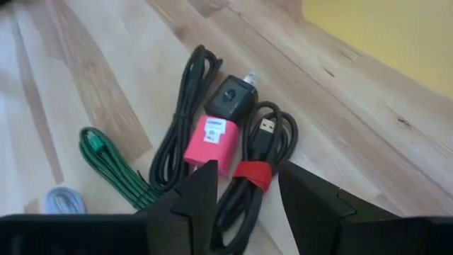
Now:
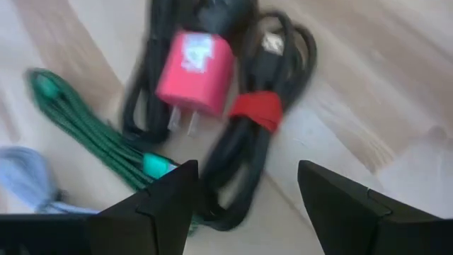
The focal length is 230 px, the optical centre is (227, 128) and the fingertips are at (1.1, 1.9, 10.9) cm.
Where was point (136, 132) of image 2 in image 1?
[162, 183]
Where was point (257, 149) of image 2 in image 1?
[253, 202]
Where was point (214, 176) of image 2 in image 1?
[221, 219]
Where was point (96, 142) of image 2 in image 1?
[129, 188]
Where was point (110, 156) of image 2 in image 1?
[140, 201]
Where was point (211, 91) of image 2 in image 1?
[222, 158]
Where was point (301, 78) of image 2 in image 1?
[286, 151]
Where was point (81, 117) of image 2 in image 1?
[119, 168]
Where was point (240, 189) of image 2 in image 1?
[239, 232]
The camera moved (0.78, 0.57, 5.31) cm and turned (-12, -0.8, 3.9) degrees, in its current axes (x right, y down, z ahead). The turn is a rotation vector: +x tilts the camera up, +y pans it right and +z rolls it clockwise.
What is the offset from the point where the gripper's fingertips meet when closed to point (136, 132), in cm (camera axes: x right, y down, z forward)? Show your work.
Match in image 1: (162, 183)
Lens distortion: small
With the camera's turn undone = (162, 183) rotated by (12, 0.8, -3.9) degrees = (169, 138)
Parallax in x = 169 − 136 = 33 px
Pixels from centre = 169 − 227 = -58 px
Depth = (focal length × move right − pixels from centre × move ahead) ÷ parallax = (230 × 0.78 − (-58) × 5.31) ÷ 33 = (179.4 − (-307.98)) ÷ 33 = 487.38 ÷ 33 = 14.8 cm
Right of the camera = (x − centre x) × depth ÷ focal length = (136 − 227) × 14.8 ÷ 230 = -5.9 cm
Down from the camera = (y − centre y) × depth ÷ focal length = (132 − 128) × 14.8 ÷ 230 = 0.3 cm
Offset = (right, down, depth) − fingertips = (-5.9, 0.3, 14.8) − (1.1, 1.9, 10.9) = (-7.0, -1.6, 3.9) cm
Would the fingertips close on that exact spot? no
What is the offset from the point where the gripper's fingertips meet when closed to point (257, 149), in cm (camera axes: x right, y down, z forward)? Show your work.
Match in image 1: (253, 202)
Lens distortion: small
With the camera's turn undone = (253, 202) rotated by (12, 0.8, -3.9) degrees = (258, 150)
Parallax in x = 258 − 257 = 1 px, too small to triangulate
Depth by eye ≈ 11.7 cm
Right of the camera = (x − centre x) × depth ÷ focal length = (257 − 227) × 11.7 ÷ 230 = 1.5 cm
Down from the camera = (y − centre y) × depth ÷ focal length = (149 − 128) × 11.7 ÷ 230 = 1.1 cm
Offset = (right, down, depth) − fingertips = (1.5, 1.1, 11.7) − (1.1, 1.9, 10.9) = (0.4, -0.8, 0.8) cm
Would the fingertips close on that exact spot? maybe
